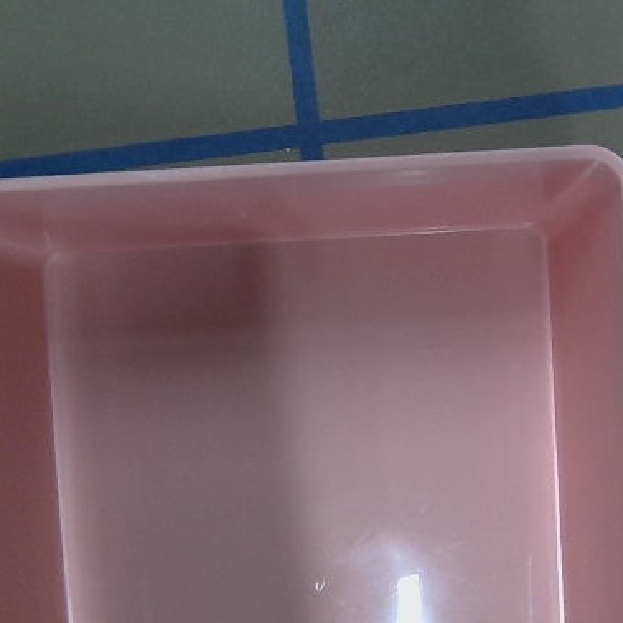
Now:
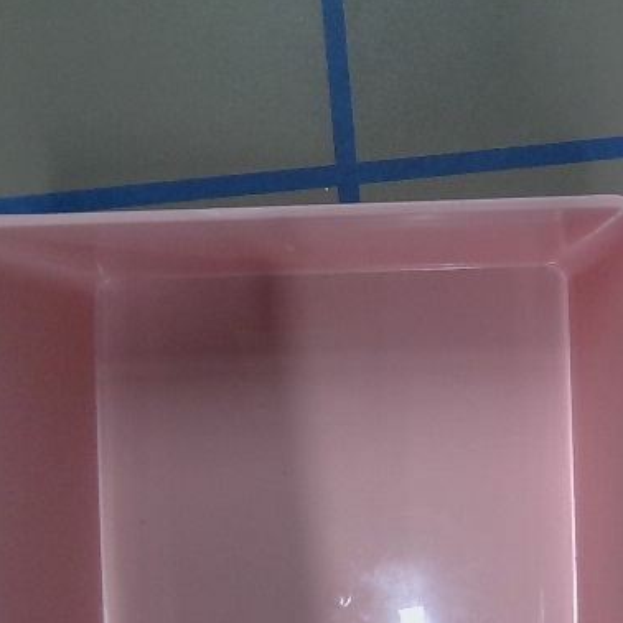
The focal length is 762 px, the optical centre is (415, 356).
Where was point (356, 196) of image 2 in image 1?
[321, 157]
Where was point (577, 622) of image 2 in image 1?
[564, 602]
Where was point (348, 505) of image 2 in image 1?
[321, 486]
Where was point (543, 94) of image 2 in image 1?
[517, 43]
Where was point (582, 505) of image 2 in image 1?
[567, 480]
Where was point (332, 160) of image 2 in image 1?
[292, 119]
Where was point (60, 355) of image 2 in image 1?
[5, 335]
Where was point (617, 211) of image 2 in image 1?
[592, 163]
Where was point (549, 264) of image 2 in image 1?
[527, 225]
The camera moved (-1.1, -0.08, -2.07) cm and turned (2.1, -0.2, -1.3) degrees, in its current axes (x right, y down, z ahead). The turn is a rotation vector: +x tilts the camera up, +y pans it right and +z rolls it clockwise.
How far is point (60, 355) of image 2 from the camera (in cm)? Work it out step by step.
Same point in image 1: (5, 335)
Lens distortion: small
Corrected for the turn = (5, 335) rotated by (-2.1, 0.2, 1.3) degrees = (9, 354)
Parallax in x = 9 - 60 = -51 px
Pixels from centre = 9 - 415 = -406 px
Depth = (focal length * move right - pixels from centre * move ahead) / parallax = (762 * (-1.1) - (-406) * (-2.07)) / (-51) = (-838.2 - 840.42) / (-51) = -1678.62 / (-51) = 32.9 cm
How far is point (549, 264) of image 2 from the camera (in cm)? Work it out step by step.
Same point in image 1: (527, 225)
Lens distortion: small
Corrected for the turn = (527, 225) rotated by (-2.1, 0.2, 1.3) degrees = (532, 256)
Parallax in x = 532 - 549 = -17 px
Pixels from centre = 532 - 415 = 117 px
Depth = (focal length * move right - pixels from centre * move ahead) / parallax = (762 * (-1.1) - 117 * (-2.07)) / (-17) = (-838.2 - (-242.19)) / (-17) = -596.01 / (-17) = 35.1 cm
